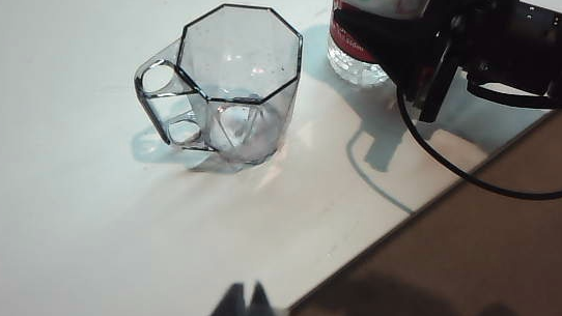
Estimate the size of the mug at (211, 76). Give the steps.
Actual size ≈ 9.8 cm
Endpoints: (146, 63), (295, 94)
Size in pixels = √((295 − 146)² + (94 − 63)²) = 152 px
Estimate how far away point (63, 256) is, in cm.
32.8
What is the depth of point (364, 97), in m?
0.408
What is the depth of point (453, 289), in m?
0.997
